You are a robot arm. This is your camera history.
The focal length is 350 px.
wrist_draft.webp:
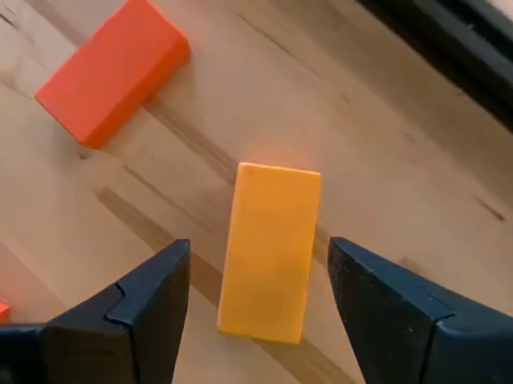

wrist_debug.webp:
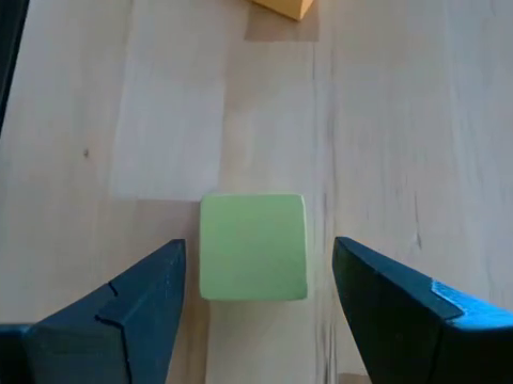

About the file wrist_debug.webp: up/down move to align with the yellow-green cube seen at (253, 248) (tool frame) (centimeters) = 0.6 up
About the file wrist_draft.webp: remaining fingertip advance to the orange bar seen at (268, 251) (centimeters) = 1.1
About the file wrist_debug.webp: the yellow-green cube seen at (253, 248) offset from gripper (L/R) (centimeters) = 0.4 left
